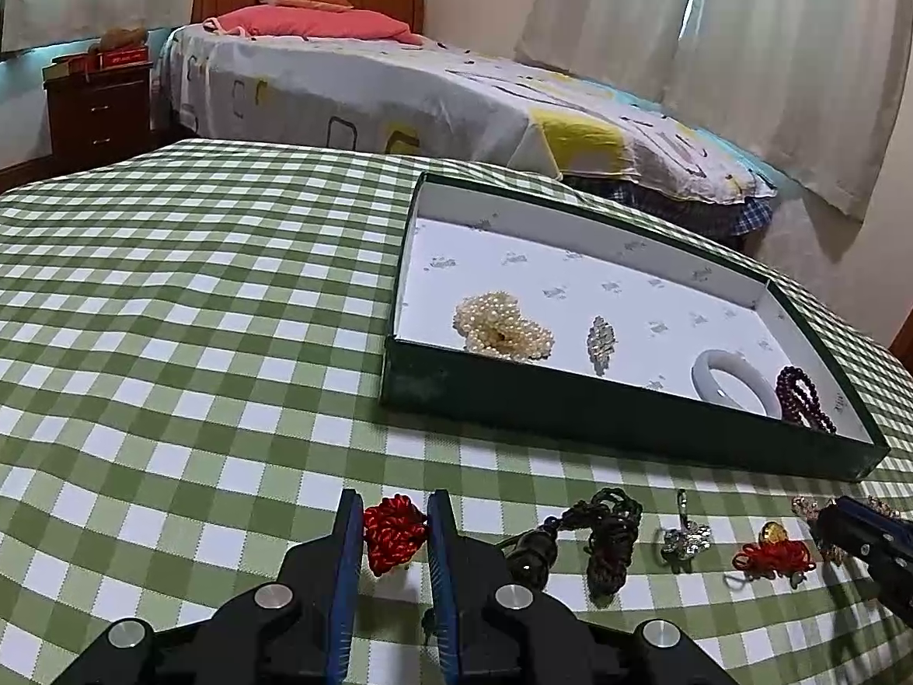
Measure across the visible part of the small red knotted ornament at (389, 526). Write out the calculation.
Physical size ≈ 1.7 cm
Opposite edges: (378, 504), (407, 560)
Size in the image = √((407 − 378)² + (560 − 504)²) = 63 px
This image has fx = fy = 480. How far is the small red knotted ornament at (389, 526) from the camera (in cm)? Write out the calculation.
Distance from the camera = focal length × physical size ÷ size in the image = 480 × 1.7 ÷ 63 = 13.0 cm
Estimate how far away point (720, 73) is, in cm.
116.4
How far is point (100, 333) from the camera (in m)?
0.205
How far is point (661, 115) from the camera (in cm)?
142.7
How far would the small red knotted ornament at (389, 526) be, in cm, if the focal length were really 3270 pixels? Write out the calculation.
Distance from the camera = focal length × physical size ÷ size in the image = 3270 × 1.7 ÷ 63 = 88.2 cm
